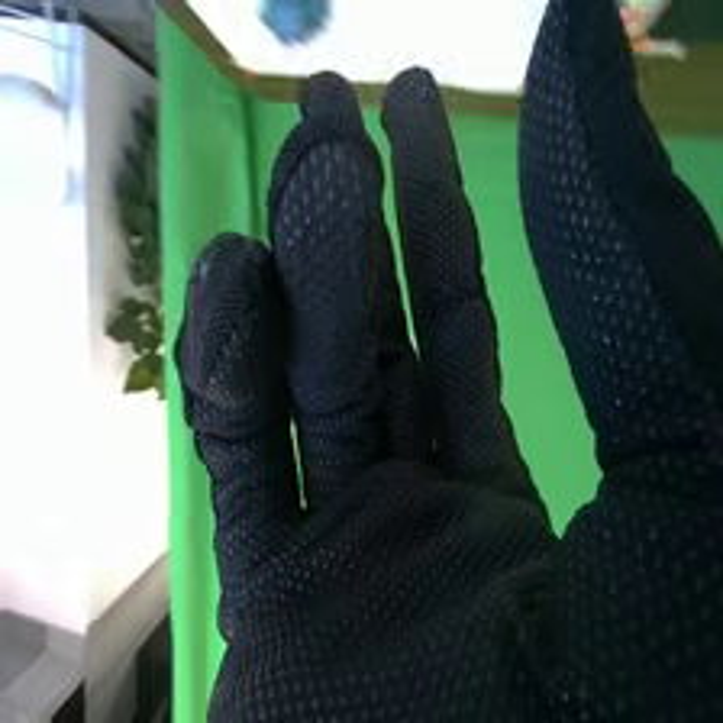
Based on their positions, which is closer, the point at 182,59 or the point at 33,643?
the point at 182,59

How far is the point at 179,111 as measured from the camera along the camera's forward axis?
0.798 metres

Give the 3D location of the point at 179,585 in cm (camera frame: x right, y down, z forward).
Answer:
(-45.3, 31.2, 88.3)

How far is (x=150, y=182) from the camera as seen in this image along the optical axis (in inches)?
113.04

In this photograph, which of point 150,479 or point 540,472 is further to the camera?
point 150,479

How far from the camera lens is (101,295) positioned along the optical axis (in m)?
2.602

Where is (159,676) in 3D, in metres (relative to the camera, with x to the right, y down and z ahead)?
(-1.935, 1.686, 3.406)

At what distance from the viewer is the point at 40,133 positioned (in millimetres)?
2364

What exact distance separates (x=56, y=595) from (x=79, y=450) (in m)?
0.657

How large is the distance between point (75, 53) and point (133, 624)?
8.309ft

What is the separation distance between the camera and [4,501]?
2.588 meters

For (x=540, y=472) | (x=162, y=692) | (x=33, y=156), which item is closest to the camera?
(x=540, y=472)

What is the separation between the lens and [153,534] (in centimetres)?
328.0

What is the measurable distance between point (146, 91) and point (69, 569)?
2099mm

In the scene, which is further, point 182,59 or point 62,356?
point 62,356

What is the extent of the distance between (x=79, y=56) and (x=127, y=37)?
1.033 feet

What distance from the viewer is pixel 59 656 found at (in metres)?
2.737

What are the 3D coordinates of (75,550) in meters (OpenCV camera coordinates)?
(-2.099, 0.784, 2.622)

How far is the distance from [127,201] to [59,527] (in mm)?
1421

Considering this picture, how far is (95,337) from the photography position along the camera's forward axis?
8.496 ft

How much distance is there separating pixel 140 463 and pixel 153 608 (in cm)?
83.1

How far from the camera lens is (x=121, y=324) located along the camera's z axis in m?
2.706

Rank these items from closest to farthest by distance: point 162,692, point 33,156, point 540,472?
point 540,472 → point 33,156 → point 162,692
